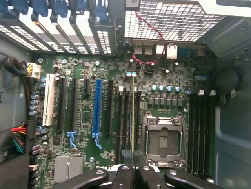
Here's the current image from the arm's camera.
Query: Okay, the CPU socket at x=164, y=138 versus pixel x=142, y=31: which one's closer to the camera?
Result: Pixel x=142, y=31
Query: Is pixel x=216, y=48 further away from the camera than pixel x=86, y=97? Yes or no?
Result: No
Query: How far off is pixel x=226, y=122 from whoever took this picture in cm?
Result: 25.0 centimeters
